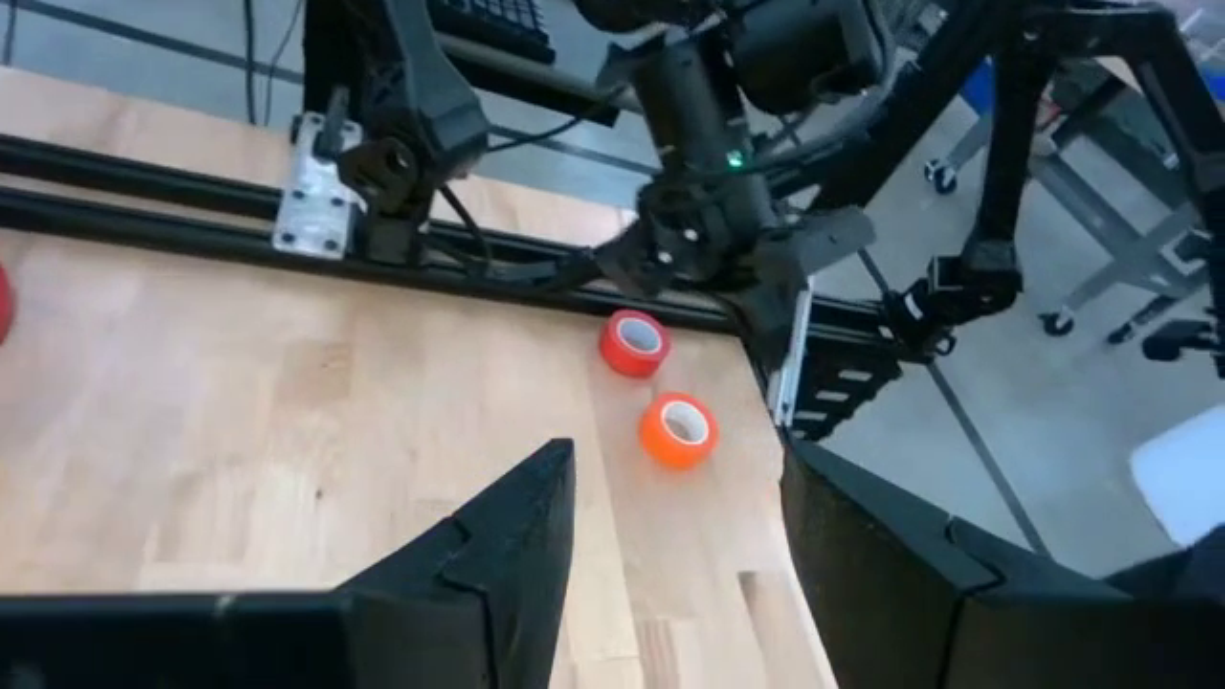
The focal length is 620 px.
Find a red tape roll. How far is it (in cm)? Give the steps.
Position in the image: (636, 343)
Edge pixels: (604, 329), (662, 358)
Apparent size = √((662 − 604)² + (358 − 329)²) = 65 px
Physical size ≈ 5.8 cm
Distance from the camera = focal length × physical size / apparent size = 620 × 5.8 / 65 = 55.3 cm
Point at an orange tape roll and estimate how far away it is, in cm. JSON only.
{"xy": [674, 429], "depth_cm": 52.0}
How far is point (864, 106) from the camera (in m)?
0.49
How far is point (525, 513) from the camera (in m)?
0.08
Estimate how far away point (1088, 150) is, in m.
3.52
